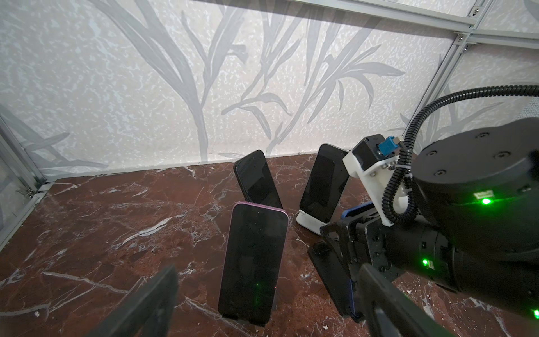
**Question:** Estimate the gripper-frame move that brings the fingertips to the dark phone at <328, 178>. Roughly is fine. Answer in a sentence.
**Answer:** You'd move 0.12 m to the right, 0.10 m down and 0.26 m forward.

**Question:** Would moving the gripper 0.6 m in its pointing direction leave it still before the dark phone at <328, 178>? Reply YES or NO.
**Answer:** NO

